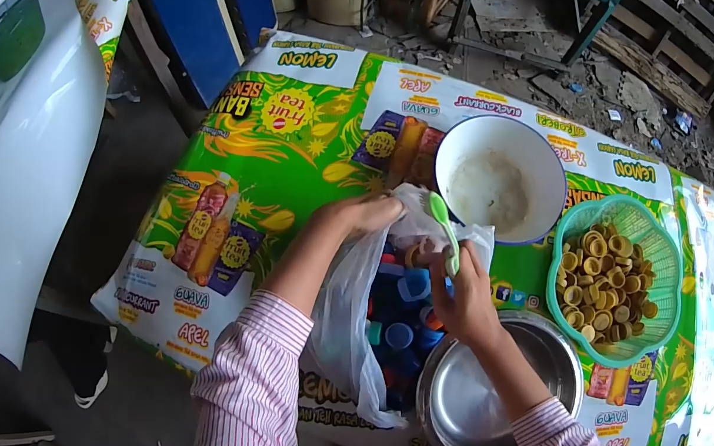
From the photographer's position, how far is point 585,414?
1.437 feet

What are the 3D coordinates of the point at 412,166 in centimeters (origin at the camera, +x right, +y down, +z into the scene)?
(8.9, -9.3, 58.3)

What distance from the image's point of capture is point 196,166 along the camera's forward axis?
0.61 metres

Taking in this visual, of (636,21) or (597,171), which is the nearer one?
(597,171)

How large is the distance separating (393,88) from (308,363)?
1.608 ft

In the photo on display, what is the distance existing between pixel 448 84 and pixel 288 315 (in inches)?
20.58

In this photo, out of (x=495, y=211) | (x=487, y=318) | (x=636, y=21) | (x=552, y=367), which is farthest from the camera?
(x=636, y=21)

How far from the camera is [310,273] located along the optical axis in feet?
1.14

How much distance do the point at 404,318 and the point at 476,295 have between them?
123 millimetres

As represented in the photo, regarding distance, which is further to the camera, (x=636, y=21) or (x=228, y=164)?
(x=636, y=21)

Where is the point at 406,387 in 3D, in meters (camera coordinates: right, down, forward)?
(0.052, 0.202, 0.409)

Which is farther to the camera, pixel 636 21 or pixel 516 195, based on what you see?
pixel 636 21

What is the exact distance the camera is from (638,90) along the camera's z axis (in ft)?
5.03

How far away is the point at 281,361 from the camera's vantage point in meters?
0.31

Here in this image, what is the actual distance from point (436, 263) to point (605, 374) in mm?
380

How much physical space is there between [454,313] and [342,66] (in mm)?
518

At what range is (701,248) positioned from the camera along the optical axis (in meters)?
0.50

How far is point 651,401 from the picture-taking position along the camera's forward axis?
0.42 m

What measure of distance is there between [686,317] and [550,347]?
350mm

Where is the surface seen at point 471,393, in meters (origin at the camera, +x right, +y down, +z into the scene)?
(0.149, 0.245, 0.453)

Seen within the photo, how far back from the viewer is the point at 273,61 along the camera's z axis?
2.196ft

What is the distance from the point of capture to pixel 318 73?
655 millimetres

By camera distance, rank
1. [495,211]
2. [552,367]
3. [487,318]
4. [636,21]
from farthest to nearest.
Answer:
[636,21], [495,211], [552,367], [487,318]
